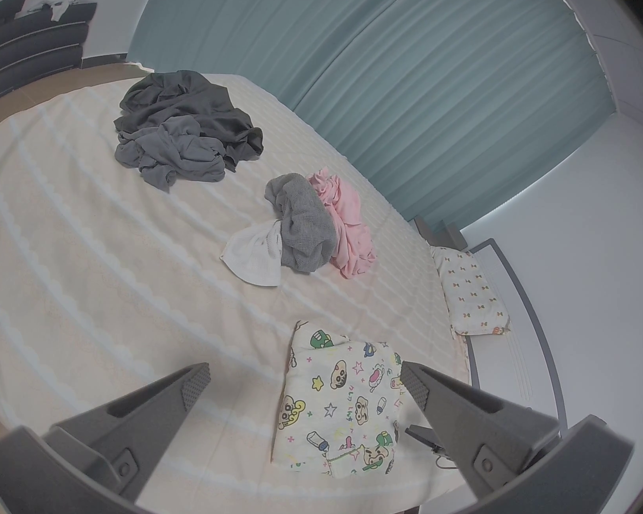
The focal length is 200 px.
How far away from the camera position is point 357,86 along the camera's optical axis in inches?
43.17

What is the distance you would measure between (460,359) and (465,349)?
6.87 inches

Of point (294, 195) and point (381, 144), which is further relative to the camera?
point (381, 144)

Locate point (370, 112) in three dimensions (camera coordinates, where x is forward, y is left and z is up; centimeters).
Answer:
(120.0, -34.1, 97.5)

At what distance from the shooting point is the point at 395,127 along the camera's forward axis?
124.2 centimetres

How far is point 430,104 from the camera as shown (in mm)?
1088

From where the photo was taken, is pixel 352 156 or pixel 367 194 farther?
pixel 352 156

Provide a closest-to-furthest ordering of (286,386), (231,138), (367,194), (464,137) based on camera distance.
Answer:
(286,386), (231,138), (367,194), (464,137)

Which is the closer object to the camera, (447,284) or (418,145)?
(447,284)

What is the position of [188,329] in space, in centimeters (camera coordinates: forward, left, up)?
(21.8, 16.9, -9.2)

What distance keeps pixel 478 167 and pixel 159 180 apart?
1.91 m

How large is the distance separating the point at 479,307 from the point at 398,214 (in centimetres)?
75.4

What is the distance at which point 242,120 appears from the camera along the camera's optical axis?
439 millimetres

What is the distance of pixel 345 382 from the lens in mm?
307

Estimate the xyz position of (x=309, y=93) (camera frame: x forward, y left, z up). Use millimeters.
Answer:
(1149, 60, 1094)

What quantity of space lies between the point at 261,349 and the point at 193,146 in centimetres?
37.4

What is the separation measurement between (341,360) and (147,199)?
1.369 ft

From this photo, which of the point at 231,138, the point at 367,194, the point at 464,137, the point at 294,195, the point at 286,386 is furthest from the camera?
the point at 464,137

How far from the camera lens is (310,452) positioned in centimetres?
19.8

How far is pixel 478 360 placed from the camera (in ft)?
3.10

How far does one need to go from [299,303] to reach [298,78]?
1445 millimetres

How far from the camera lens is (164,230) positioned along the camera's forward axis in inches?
10.06

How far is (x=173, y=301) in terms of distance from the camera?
0.22 m
